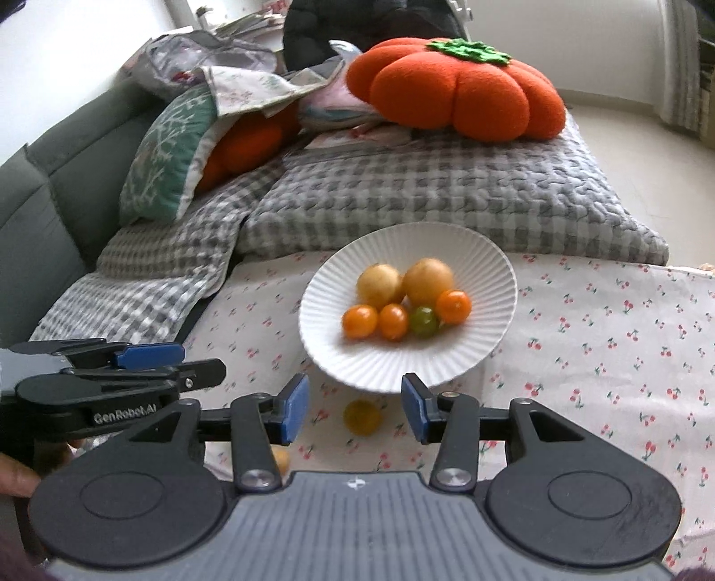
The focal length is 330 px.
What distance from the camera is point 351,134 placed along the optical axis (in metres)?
0.54

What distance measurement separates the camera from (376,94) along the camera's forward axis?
40.5cm

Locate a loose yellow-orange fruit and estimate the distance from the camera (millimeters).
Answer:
(362,416), 265 millimeters

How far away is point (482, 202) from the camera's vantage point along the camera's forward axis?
354mm

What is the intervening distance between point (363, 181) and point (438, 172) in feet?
0.34

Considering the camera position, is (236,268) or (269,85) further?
(269,85)

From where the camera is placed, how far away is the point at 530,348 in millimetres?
277

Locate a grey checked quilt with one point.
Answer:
[424, 196]

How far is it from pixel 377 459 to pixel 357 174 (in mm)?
364

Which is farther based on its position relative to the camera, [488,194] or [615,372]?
[488,194]

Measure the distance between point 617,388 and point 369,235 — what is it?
313 mm

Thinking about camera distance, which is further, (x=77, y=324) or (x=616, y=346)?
(x=77, y=324)

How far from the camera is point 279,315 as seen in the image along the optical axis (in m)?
0.40

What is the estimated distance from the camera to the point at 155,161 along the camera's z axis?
0.49m

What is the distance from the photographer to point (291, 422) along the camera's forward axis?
0.10 m

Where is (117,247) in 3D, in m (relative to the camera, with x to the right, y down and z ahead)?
(-0.574, -0.136, 0.647)

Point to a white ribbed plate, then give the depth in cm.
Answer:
(491, 272), 30.2 cm

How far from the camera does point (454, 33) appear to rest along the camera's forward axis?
2.220ft

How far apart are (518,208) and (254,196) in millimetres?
434

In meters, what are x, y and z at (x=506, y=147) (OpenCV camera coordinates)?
(0.215, -0.221, 0.397)
